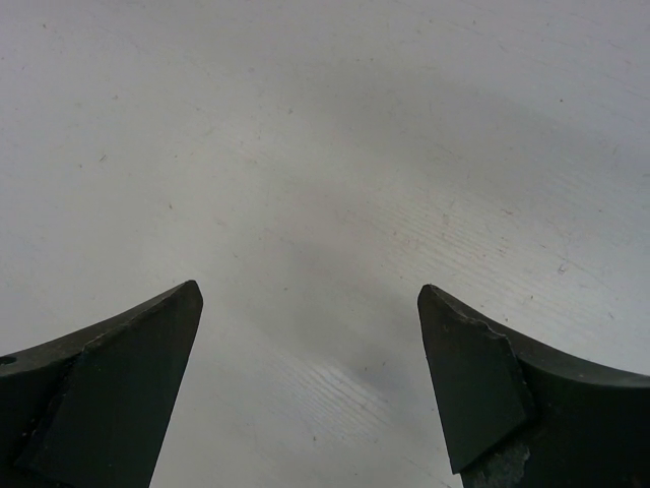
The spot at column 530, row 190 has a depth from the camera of 21.4 centimeters.
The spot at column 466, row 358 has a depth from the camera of 10.3 centimeters.
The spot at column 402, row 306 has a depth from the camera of 22.2 centimeters.
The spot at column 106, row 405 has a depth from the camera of 8.7 centimeters.
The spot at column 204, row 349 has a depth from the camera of 24.5 centimeters.
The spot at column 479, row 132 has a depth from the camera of 22.3 centimeters.
